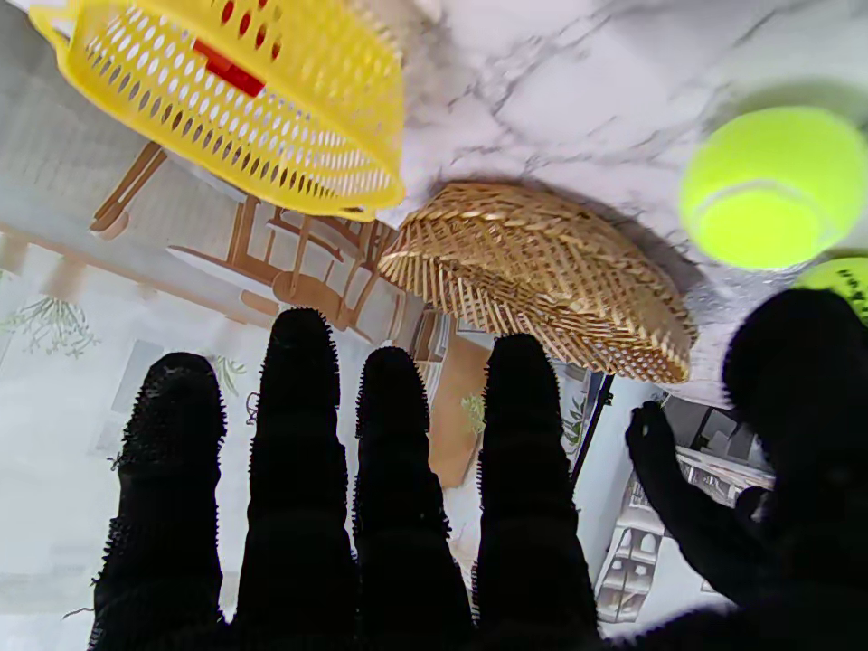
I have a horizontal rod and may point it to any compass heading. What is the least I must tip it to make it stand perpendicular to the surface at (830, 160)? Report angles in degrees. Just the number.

10

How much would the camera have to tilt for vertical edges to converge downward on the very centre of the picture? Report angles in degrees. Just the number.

82

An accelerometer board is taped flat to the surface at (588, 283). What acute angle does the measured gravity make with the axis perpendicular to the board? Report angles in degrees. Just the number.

78

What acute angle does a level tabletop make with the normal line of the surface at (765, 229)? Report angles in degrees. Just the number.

63

